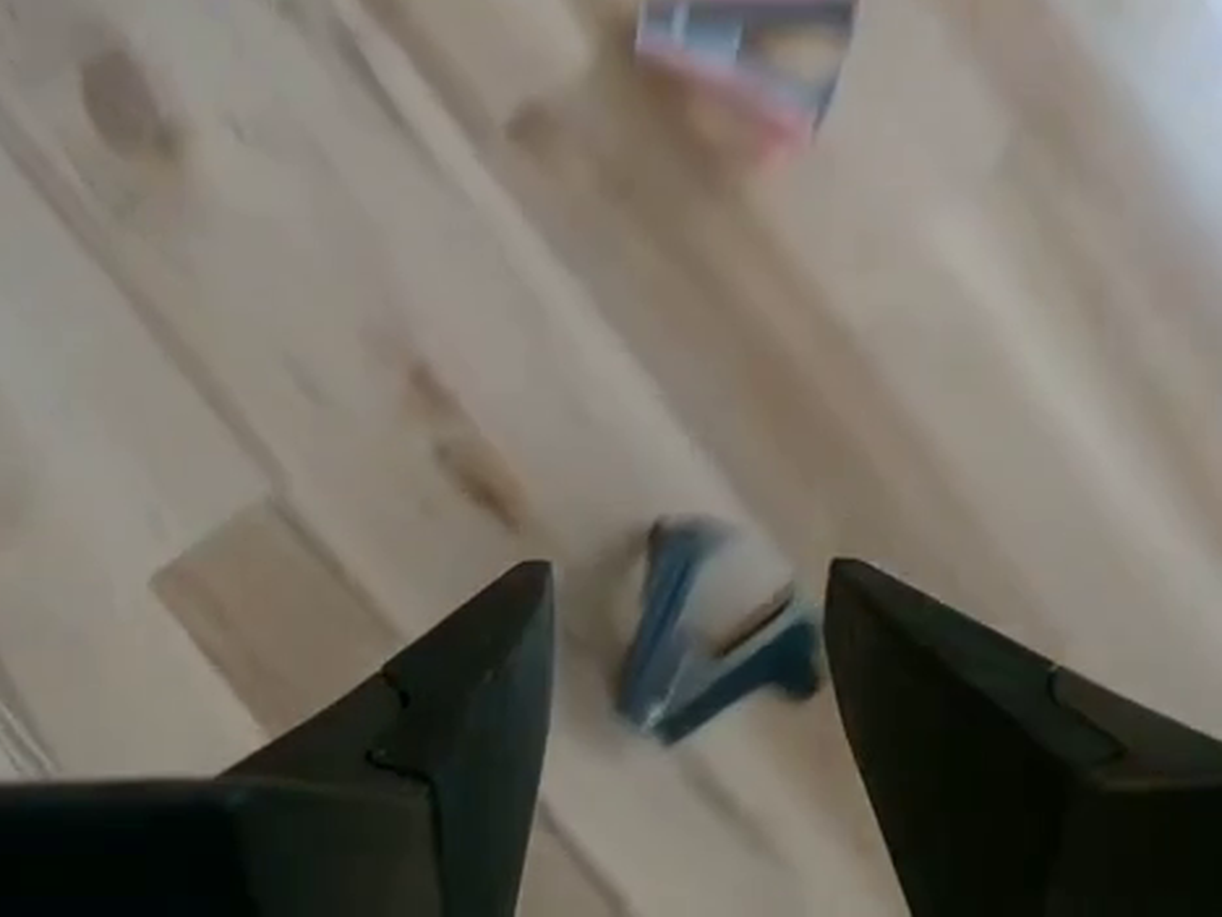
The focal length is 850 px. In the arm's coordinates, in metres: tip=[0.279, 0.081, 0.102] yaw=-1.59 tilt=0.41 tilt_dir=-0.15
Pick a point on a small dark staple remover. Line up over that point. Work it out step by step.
Small dark staple remover: at (703, 649)
Spot straight below the gripper: (636, 539)
Offset right in the picture ≈ 0.018 m
Offset up in the picture ≈ -0.029 m
Picture right, in the arm's axes = (cos(yaw), sin(yaw)) = (cos(-1.59), sin(-1.59)) = (-0.019, -1.000)
Picture up, in the arm's axes = (-sin(yaw), cos(yaw)) = (1.000, -0.019)
Move = offset right · picture right + offset up · picture up = 0.018 · (-0.019, -1.000) + (-0.029) · (1.000, -0.019) = (-0.029, -0.017) m
Target = tip + move = (0.279, 0.081) + (-0.029, -0.017) = (0.250, 0.064) m
Distance to move = √((-0.029)² + (-0.017)²) = 0.034 m
Lined up to begin with (within 0.02 m)? 0.034 ≥ 0.02, so no
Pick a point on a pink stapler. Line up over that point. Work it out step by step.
Pink stapler: at (750, 50)
Spot straight below the gripper: (636, 539)
Offset right in the picture ≈ 0.027 m
Offset up in the picture ≈ 0.124 m
Picture right, in the arm's axes = (cos(yaw), sin(yaw)) = (cos(-1.59), sin(-1.59)) = (-0.019, -1.000)
Picture up, in the arm's axes = (-sin(yaw), cos(yaw)) = (1.000, -0.019)
Move = offset right · picture right + offset up · picture up = 0.027 · (-0.019, -1.000) + 0.124 · (1.000, -0.019) = (0.123, -0.029) m
Target = tip + move = (0.279, 0.081) + (0.123, -0.029) = (0.402, 0.052) m
Distance to move = √(0.123² + (-0.029)²) = 0.126 m
Lined up to begin with (within 0.02 m)? 0.126 ≥ 0.02, so no
